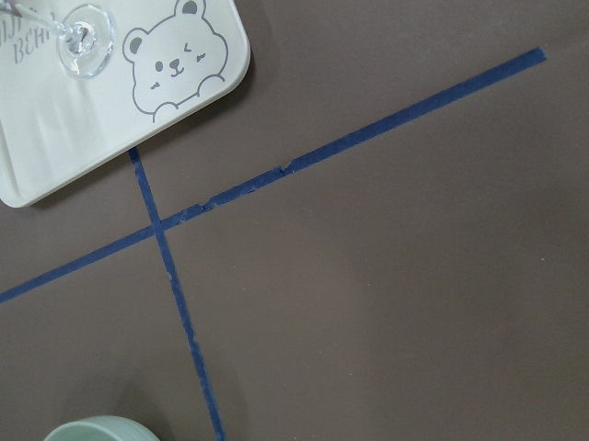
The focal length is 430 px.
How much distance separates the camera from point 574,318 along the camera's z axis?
10.62 inches

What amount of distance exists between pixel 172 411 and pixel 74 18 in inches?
15.02

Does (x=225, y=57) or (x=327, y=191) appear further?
(x=225, y=57)

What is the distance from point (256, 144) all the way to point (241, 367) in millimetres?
185

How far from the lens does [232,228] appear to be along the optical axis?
0.355 meters

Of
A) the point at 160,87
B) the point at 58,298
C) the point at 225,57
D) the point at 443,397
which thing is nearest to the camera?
the point at 443,397

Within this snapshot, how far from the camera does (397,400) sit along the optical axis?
12.15 inches

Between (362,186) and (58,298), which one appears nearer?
(362,186)

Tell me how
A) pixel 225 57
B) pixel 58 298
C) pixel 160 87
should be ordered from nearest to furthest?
pixel 225 57 < pixel 160 87 < pixel 58 298

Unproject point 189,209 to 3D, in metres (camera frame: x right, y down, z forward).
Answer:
(-0.093, -0.008, 0.370)

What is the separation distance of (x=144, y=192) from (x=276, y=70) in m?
0.162

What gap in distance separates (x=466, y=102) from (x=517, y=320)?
0.151 meters

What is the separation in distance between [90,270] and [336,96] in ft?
0.927

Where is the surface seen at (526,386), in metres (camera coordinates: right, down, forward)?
(0.152, 0.110, 0.279)

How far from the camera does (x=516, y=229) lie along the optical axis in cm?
28.1

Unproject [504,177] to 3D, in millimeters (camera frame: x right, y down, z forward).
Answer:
(139, -28, 284)

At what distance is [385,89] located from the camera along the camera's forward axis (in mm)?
311

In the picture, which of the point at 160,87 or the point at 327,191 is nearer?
the point at 327,191

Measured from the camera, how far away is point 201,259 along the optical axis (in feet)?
1.200

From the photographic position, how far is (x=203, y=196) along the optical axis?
0.365 meters

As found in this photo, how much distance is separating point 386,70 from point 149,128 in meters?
0.210

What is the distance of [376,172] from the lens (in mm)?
313

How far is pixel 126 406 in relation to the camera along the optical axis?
395 millimetres
